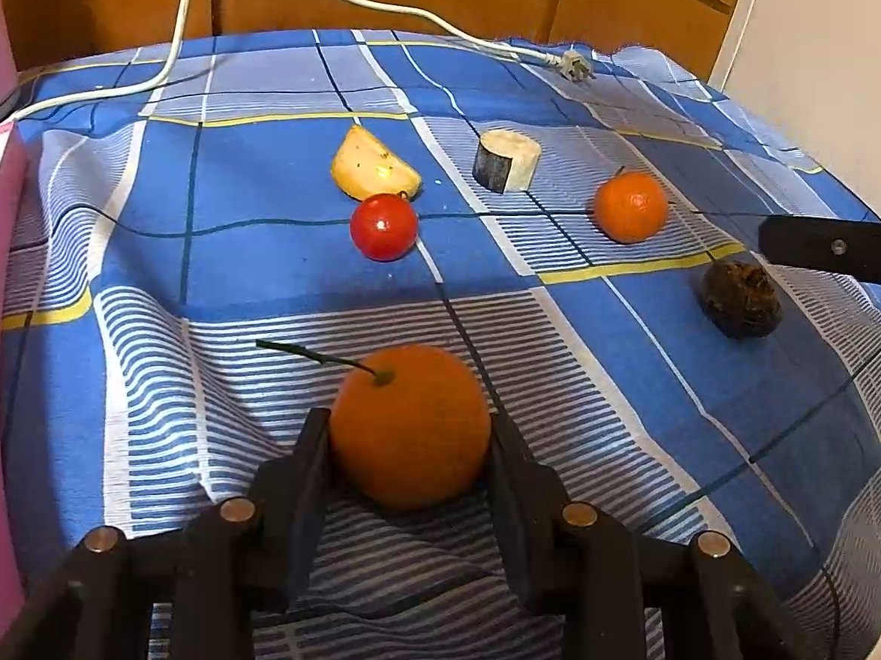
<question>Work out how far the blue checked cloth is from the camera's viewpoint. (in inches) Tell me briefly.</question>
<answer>Around 6.9 inches.</answer>
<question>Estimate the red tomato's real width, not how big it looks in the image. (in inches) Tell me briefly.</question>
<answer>1.0 inches</answer>
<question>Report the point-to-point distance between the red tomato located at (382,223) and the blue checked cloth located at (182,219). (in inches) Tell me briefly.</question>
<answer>~3.4 inches</answer>
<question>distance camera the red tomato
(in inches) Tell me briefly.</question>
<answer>Roughly 6.6 inches.</answer>
